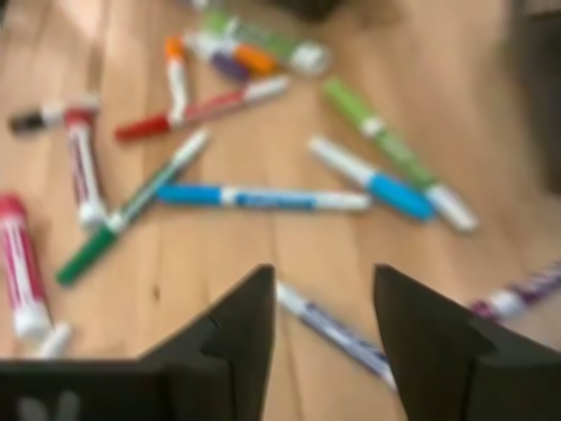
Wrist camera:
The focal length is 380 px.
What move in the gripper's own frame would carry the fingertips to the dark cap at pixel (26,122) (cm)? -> left: 23.5 centimetres, up: 1.6 centimetres, forward: 23.2 centimetres
